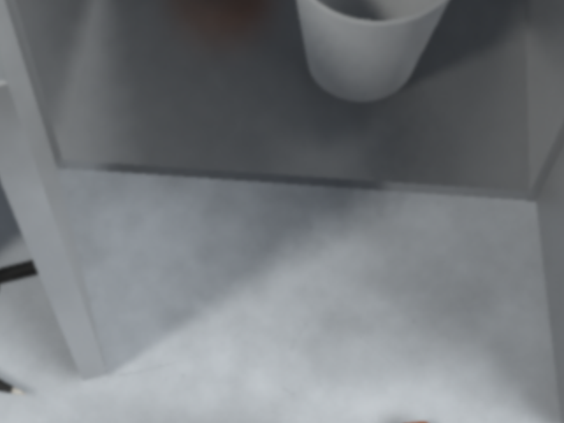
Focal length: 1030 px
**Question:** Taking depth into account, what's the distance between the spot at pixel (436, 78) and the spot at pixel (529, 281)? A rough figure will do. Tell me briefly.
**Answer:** ~5 inches

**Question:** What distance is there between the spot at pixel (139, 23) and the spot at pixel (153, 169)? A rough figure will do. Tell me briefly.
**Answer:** Around 4 inches, point to point.

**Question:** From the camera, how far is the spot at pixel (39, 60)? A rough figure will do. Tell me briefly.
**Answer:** About 21 inches.

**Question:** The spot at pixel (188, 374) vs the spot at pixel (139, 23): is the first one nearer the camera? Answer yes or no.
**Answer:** yes

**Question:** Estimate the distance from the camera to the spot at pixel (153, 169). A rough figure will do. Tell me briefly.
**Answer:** It's 24 inches away.

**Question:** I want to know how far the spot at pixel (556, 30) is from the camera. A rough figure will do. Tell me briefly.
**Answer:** The camera is 23 inches from the spot at pixel (556, 30).

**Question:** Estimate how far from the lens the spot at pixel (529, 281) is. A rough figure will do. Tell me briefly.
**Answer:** About 23 inches.

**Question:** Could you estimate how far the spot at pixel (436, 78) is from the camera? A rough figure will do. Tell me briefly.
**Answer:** Somewhere near 25 inches.

